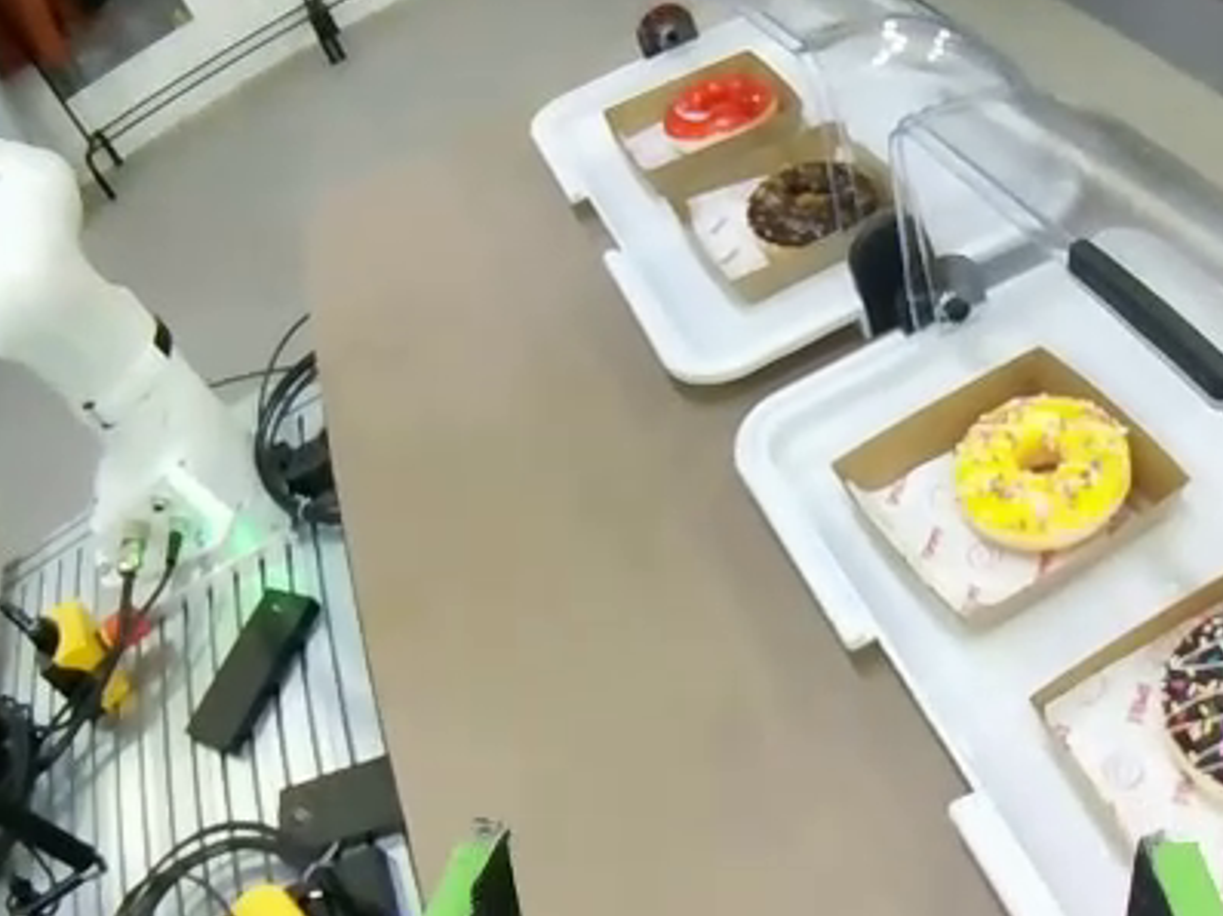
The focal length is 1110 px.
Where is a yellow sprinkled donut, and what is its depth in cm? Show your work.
Location: (1043, 468)
Edge pixels: (957, 474), (1129, 474)
Size in pixels = 1129 - 957 = 172 px
Real size ~ 8.9 cm
Depth = focal length * real size / size in pixels = 1110 * 8.9 / 172 = 57.4 cm
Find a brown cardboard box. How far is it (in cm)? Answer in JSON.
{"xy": [987, 582], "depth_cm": 55.9}
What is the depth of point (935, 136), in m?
0.502
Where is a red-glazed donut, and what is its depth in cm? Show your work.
Location: (720, 106)
Edge pixels: (666, 117), (777, 92)
Size in pixels = sqrt((777 - 666)**2 + (117 - 92)**2) = 114 px
Real size ~ 9.3 cm
Depth = focal length * real size / size in pixels = 1110 * 9.3 / 114 = 90.6 cm
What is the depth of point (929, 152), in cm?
50.8
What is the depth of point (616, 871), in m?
0.523
